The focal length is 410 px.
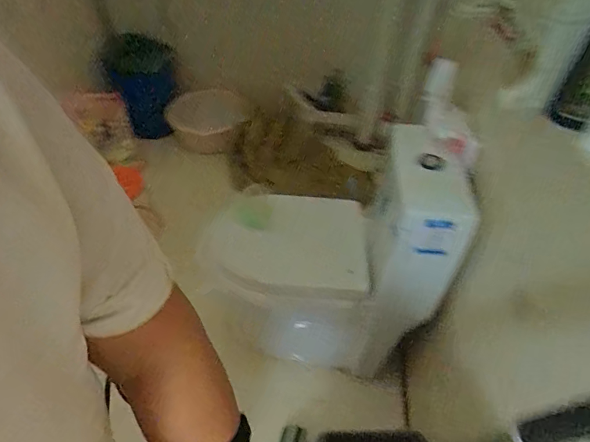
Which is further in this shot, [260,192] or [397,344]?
[260,192]

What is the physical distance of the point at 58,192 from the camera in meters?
0.19

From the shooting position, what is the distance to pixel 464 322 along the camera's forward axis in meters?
0.97

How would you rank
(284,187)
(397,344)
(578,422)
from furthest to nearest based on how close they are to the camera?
1. (284,187)
2. (397,344)
3. (578,422)

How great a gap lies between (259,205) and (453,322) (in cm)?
60.0

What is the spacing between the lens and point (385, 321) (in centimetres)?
110.2

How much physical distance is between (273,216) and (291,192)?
3.71 inches

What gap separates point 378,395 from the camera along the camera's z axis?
1.20 metres

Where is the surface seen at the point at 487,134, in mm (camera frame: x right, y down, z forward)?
(408, -183, 869)

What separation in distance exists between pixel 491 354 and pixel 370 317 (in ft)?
1.00

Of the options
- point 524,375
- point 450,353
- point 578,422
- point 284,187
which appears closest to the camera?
point 578,422

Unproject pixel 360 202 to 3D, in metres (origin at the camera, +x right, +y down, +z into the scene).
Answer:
(0.181, -0.052, 1.126)

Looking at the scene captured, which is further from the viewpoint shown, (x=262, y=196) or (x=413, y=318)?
(x=262, y=196)

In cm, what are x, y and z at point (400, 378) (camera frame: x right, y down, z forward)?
(29.5, 43.9, 114.2)

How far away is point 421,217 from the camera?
81.0 centimetres

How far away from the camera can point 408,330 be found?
1080 mm

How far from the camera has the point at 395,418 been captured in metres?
1.18

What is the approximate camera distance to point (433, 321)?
3.353ft

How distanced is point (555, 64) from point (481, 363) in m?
0.66

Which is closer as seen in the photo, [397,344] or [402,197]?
[402,197]

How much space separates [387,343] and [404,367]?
7.9cm

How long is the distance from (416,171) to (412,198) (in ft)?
0.20

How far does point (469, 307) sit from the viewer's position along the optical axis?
0.96 meters
